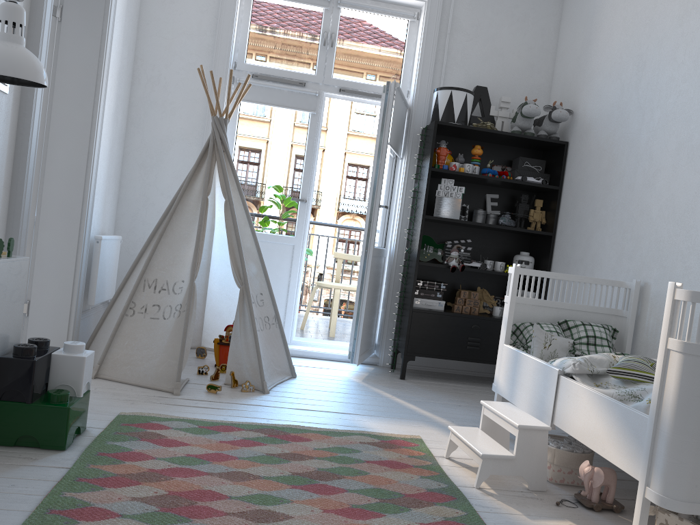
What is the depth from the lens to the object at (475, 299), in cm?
419.3
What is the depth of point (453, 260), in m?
3.87
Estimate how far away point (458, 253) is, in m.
4.17
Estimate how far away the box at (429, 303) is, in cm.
410.6
